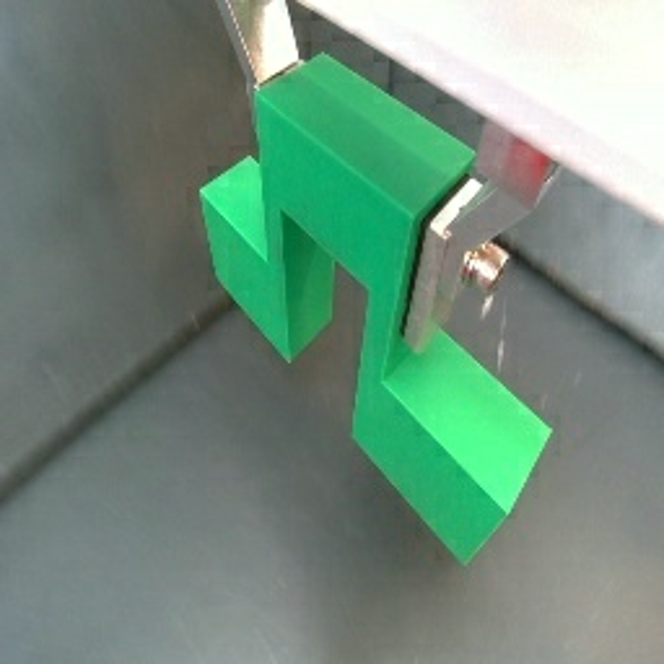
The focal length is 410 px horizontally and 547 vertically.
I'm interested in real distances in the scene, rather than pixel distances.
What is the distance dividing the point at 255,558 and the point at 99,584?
0.072 meters

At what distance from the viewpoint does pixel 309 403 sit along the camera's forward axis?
0.230 meters

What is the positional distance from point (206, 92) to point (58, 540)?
20.2 centimetres

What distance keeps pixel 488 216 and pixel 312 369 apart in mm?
150

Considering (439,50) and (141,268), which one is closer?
(439,50)

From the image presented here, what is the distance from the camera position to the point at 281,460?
0.213 metres

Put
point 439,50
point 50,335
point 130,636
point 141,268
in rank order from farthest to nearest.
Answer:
point 141,268 > point 50,335 > point 130,636 > point 439,50

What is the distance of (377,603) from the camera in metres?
0.180

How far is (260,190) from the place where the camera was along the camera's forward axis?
20.8 centimetres

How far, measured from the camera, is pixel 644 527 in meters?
0.193

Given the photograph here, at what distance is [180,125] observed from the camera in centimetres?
24.0

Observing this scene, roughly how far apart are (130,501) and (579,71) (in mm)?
218

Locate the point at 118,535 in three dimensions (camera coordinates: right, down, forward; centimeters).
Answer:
(-10.0, 7.3, 19.6)

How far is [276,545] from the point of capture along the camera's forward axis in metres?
0.193

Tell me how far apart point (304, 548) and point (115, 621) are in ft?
0.285

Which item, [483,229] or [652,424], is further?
[652,424]

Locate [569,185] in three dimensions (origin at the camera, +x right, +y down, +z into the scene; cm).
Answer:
(15.5, -7.1, 25.5)

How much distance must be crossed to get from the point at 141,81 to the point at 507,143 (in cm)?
21.4

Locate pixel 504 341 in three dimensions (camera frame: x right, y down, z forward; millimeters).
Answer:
(110, 3, 247)

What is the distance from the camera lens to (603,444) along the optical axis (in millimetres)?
214

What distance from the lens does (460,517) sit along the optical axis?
0.506ft

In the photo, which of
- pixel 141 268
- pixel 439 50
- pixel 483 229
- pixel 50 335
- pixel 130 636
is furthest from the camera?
pixel 141 268

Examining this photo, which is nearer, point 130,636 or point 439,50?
point 439,50
